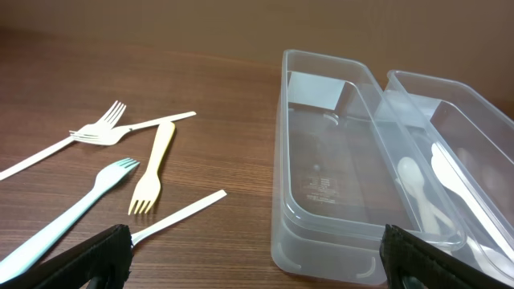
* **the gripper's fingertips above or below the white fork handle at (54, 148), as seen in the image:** Below.
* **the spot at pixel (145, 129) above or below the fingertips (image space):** Above.
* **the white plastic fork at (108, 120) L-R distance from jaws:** Left 20.6 centimeters.
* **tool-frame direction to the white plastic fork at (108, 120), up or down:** Down.
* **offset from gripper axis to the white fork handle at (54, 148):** Left 24.4 centimeters, down 6.8 centimeters.
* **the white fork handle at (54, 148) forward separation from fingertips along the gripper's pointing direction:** 20.6 centimeters.
